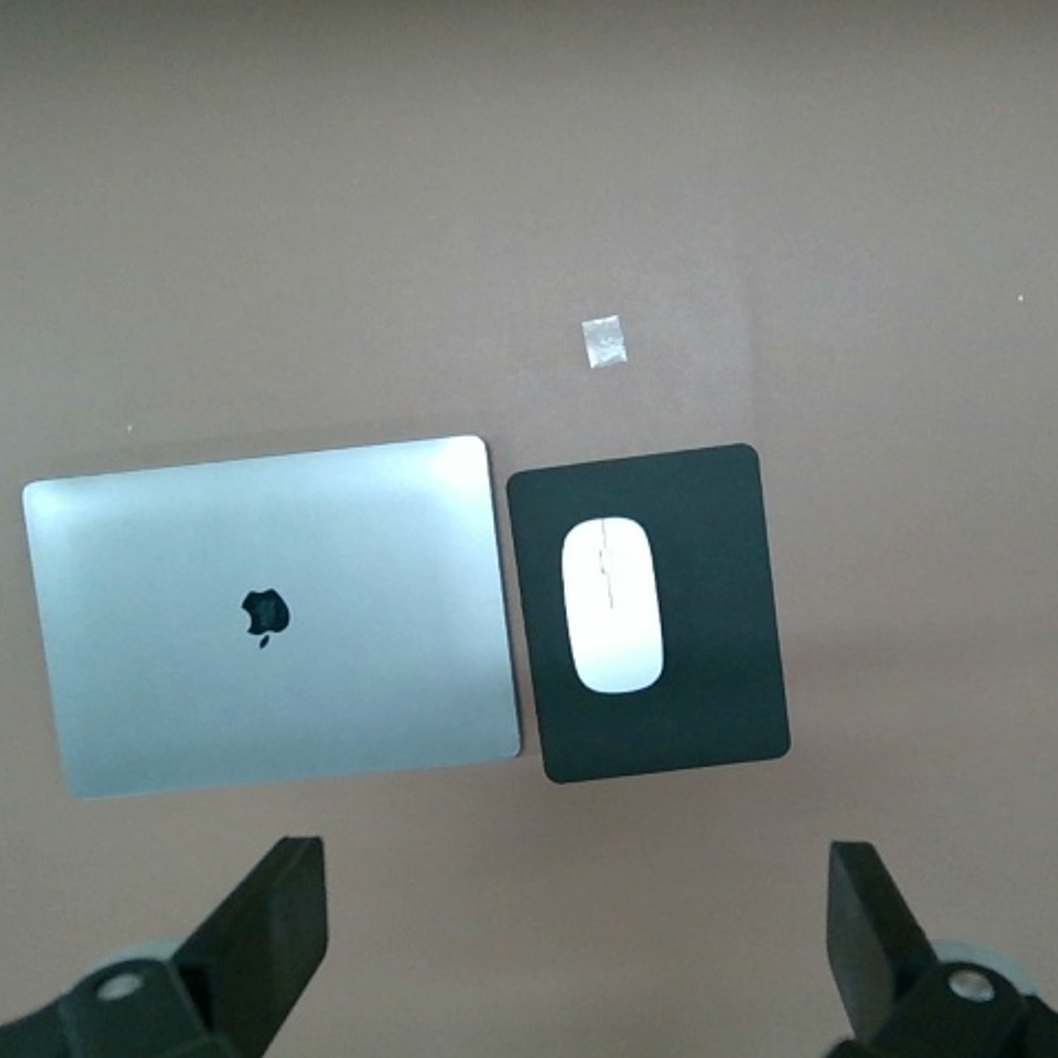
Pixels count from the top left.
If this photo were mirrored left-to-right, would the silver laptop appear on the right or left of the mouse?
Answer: right
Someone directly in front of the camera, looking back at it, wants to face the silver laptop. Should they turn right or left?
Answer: right
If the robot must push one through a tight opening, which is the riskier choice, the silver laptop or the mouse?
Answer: the silver laptop
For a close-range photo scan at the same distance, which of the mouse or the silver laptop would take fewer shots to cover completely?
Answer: the mouse
